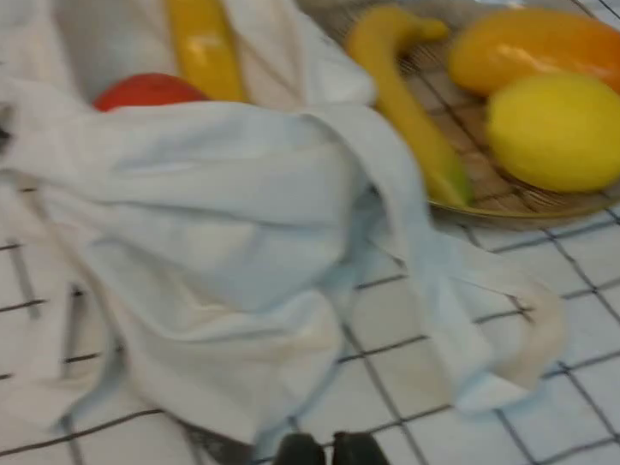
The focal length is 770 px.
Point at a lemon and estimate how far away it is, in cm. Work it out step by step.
Pixel: (568, 137)
Endpoints: (565, 74), (565, 192)
Size in the image = 192 - 74 = 118 px
Actual size ~ 6.4 cm
Distance from the camera = focal length * actual size / size in the image = 770 * 6.4 / 118 = 41.8 cm
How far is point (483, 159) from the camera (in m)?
0.463
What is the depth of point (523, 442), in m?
0.352
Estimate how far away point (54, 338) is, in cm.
34.5
